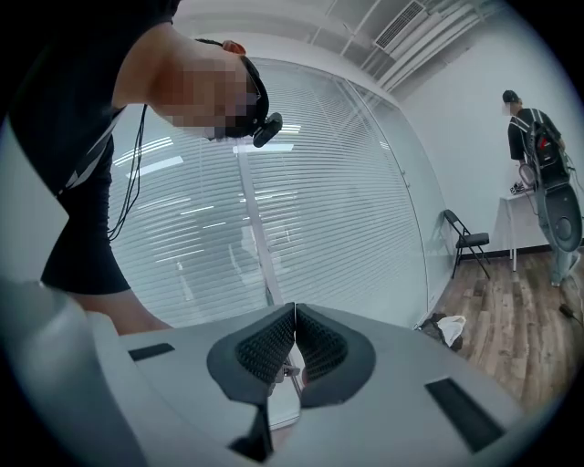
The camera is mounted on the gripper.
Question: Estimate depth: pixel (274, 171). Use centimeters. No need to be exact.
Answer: 52

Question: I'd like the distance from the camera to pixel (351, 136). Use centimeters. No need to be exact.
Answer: 72

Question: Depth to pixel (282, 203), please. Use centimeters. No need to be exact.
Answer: 51

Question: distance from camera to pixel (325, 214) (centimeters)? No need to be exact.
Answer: 56

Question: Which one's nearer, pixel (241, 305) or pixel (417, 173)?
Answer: pixel (241, 305)

